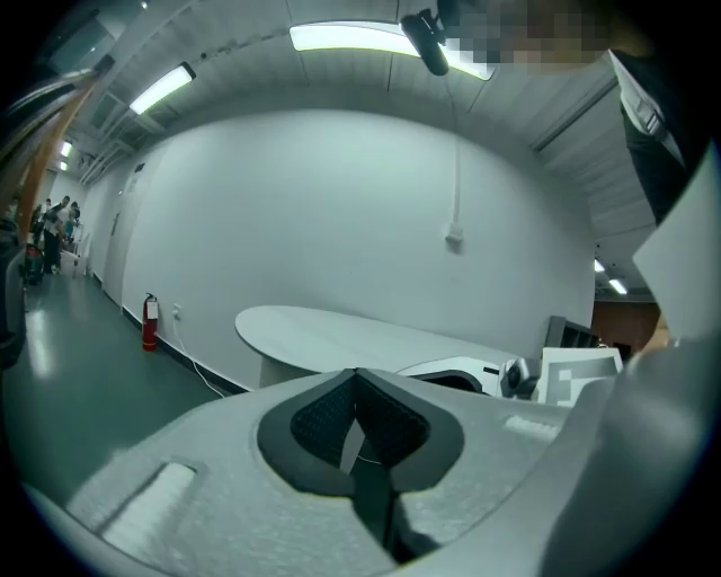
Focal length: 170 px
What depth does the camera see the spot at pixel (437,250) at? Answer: 944 mm
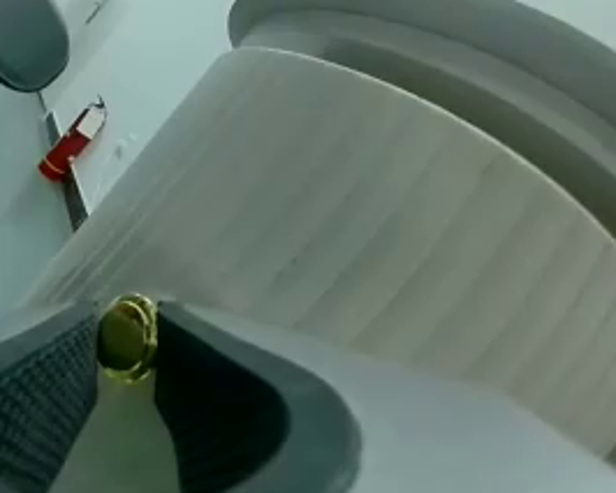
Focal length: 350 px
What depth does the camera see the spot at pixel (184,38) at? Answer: 1463 mm
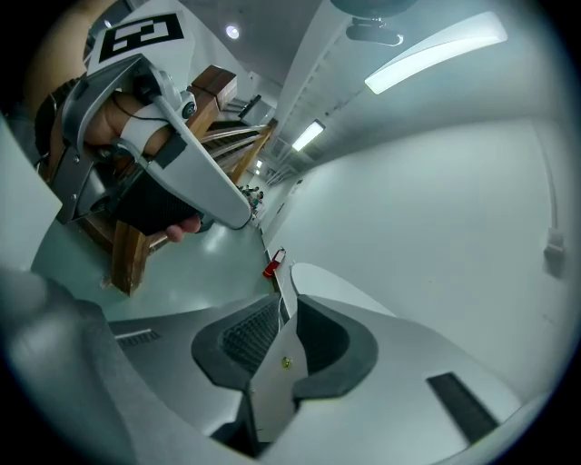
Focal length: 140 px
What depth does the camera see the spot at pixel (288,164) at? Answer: 4294 mm
